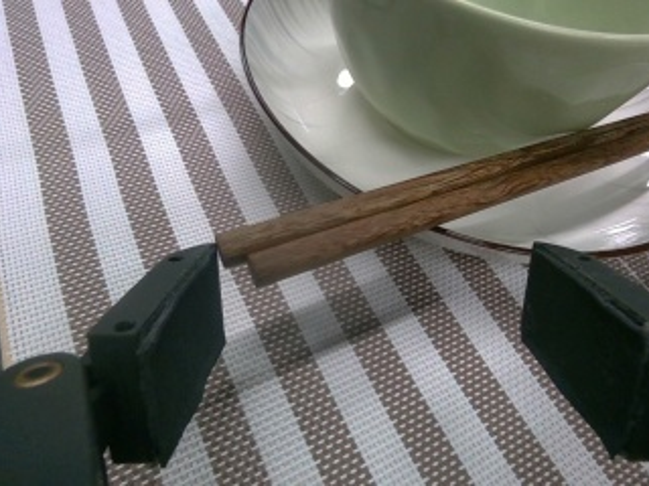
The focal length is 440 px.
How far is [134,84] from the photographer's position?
0.583ft

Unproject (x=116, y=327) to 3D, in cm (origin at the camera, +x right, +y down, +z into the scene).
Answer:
(-3.1, 1.3, 6.7)

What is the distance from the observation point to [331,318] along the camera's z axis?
132mm

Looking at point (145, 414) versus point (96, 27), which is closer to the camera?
point (145, 414)

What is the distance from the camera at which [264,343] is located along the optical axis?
0.411 ft

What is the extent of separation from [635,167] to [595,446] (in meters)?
0.11

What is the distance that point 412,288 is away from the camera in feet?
0.46

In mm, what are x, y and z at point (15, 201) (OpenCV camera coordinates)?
(-99, -13, 141)

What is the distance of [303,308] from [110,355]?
0.239ft

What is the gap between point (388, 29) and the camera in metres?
0.11

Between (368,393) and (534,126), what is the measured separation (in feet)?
0.29

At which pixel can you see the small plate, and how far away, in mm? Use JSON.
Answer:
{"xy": [611, 203], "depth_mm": 154}

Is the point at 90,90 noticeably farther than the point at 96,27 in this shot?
No

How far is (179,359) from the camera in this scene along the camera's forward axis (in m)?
0.07

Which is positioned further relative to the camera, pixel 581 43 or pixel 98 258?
pixel 98 258

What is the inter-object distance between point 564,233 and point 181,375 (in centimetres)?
12.8

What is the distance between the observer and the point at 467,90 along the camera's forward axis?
0.12 m

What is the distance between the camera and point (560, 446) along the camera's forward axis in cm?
11.9
